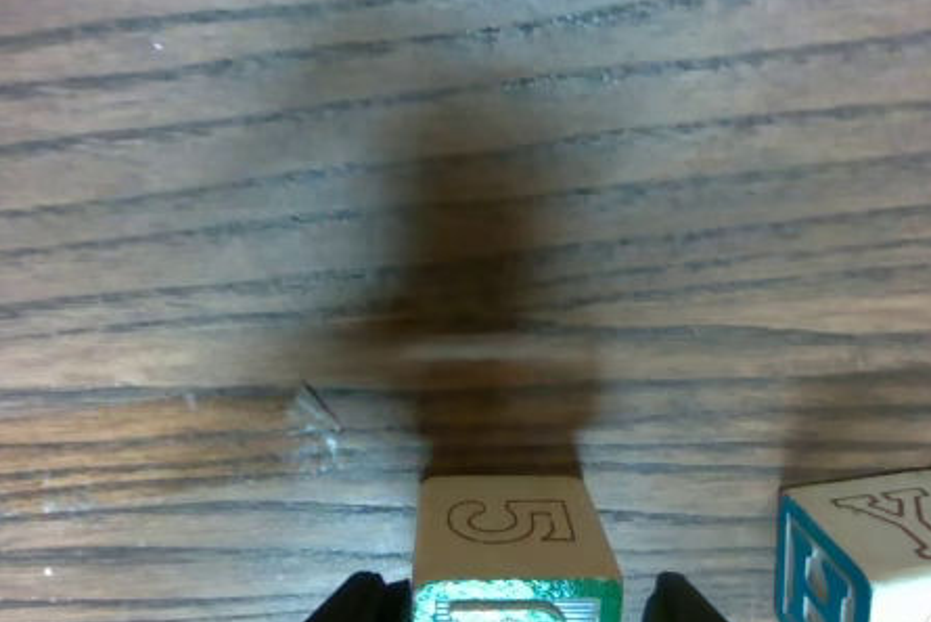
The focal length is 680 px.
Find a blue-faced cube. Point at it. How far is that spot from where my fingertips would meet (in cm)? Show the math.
Where the fingertips would meet: pixel (495, 613), depth ≈ 9.5 cm
Blue-faced cube: pixel (515, 576), depth ≈ 9.0 cm
Ahead = object depth - fingertip depth = 9.0 - 9.5 = -0.5 cm
Right of the fingertips ≈ 0.3 cm
Down from the fingertips ≈ -0.7 cm
Total distance = √(ahead² + right² + down²) = √((-0.5)² + 0.3² + (-0.7)²) = 0.9 cm
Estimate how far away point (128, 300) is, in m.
0.108
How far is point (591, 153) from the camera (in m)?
0.106
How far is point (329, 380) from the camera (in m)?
0.114
